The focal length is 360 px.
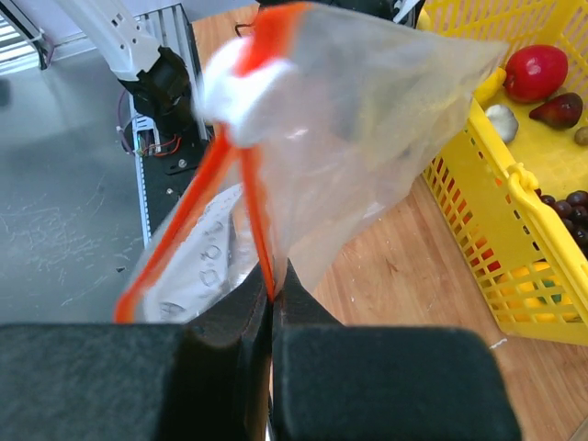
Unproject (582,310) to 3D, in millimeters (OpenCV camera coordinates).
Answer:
(208, 66, 252)

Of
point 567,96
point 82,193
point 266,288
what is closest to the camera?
point 266,288

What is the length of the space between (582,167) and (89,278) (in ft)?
2.45

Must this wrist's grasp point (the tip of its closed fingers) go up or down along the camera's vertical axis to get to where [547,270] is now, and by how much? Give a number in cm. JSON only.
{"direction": "down", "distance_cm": 2.2}

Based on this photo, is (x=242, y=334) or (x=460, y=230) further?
(x=460, y=230)

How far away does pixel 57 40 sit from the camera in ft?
2.41

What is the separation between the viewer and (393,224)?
51.8cm

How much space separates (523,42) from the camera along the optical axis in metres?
0.54

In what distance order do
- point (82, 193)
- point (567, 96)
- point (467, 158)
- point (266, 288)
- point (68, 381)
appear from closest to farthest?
point (68, 381) < point (266, 288) < point (467, 158) < point (567, 96) < point (82, 193)

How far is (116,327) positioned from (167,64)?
1.787 feet

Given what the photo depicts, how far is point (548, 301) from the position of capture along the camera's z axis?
30.6cm

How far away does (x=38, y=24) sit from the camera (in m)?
0.69

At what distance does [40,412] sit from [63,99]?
82.6 cm

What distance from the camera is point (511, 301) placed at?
0.38 m

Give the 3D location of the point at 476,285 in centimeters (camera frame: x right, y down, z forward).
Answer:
(24.7, 8.9, 47.3)

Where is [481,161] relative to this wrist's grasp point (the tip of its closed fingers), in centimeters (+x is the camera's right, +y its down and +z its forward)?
(18.6, -7.3, 18.5)

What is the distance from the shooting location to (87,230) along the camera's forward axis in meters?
0.57

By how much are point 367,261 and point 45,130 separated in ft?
2.09

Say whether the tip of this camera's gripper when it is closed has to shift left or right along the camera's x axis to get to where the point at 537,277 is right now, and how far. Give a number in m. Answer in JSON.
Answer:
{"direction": "right", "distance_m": 0.216}

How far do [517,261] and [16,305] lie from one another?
2.207ft

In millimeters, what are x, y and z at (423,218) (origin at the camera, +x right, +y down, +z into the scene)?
(191, 0, 517)

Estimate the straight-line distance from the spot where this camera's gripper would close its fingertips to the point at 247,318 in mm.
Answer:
66

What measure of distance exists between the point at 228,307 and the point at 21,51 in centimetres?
94.6

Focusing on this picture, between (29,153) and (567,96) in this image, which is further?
(29,153)

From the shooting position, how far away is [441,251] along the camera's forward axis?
0.50 meters

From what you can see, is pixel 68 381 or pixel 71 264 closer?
pixel 68 381

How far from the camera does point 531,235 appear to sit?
287mm
